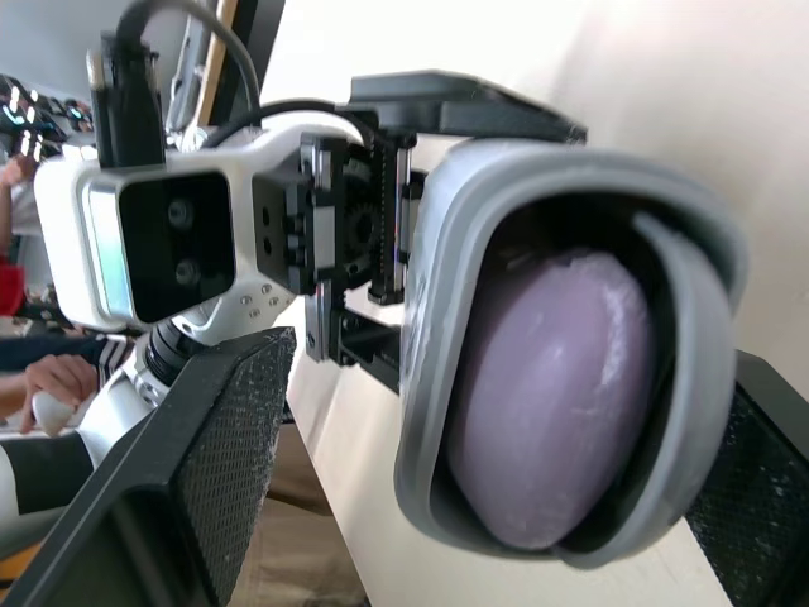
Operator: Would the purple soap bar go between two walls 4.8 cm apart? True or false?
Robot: True.
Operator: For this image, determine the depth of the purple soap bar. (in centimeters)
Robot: About 5.8 cm.
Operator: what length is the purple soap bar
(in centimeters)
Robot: About 4.1 cm.
